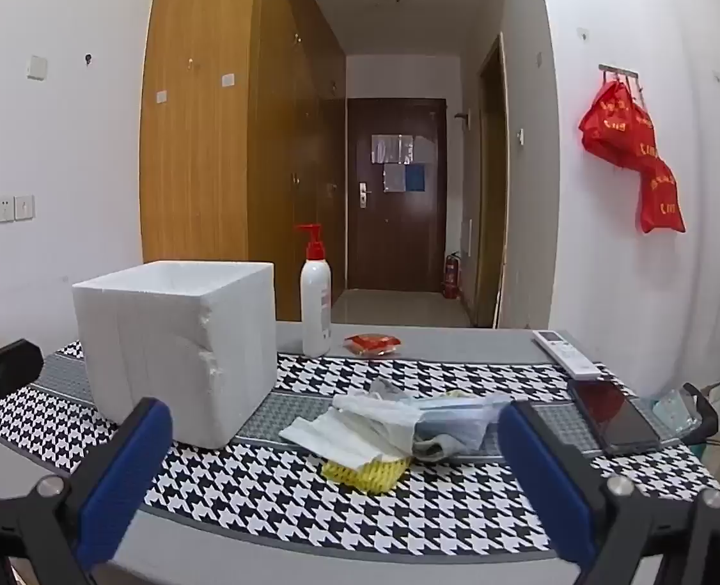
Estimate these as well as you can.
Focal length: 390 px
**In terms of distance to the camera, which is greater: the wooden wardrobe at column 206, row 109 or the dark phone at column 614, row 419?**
the wooden wardrobe

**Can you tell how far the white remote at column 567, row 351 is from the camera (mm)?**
549 mm

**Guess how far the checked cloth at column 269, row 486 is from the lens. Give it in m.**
0.305 m

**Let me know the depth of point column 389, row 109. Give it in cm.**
376.9 cm

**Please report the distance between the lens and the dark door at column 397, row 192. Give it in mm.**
3959 mm

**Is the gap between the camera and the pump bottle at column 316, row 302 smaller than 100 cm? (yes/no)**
yes

